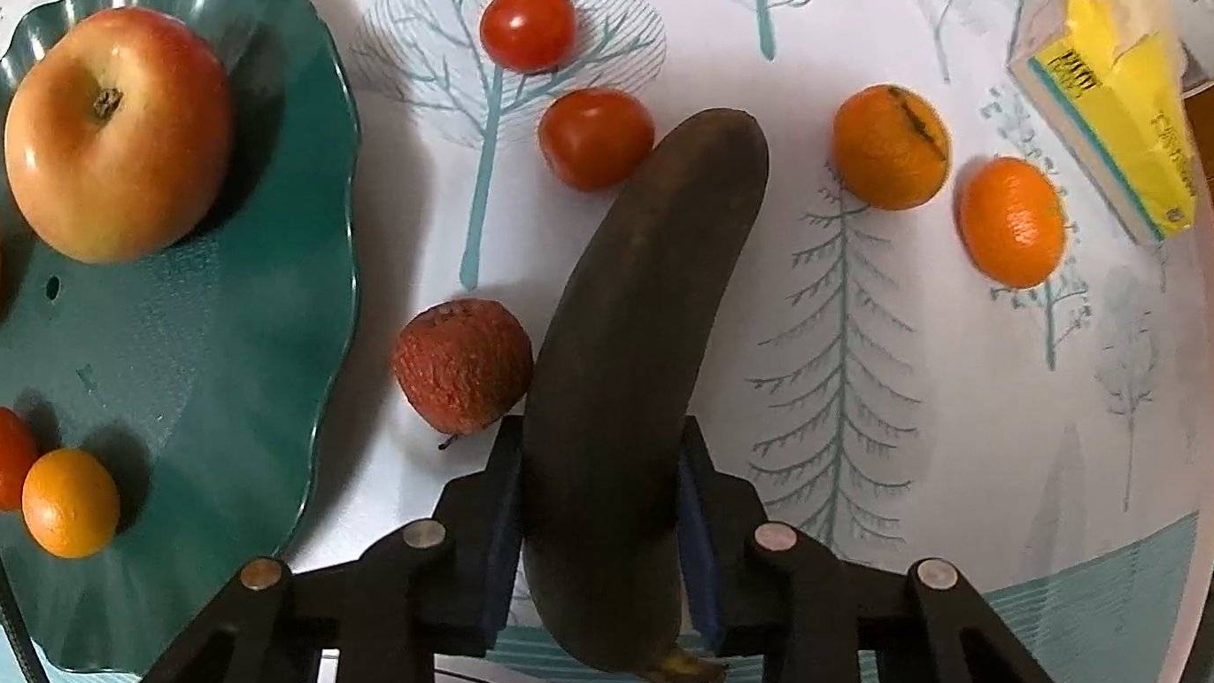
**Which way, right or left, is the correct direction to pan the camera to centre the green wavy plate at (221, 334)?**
left

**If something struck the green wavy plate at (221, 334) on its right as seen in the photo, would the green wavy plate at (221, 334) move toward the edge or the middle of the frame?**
the edge

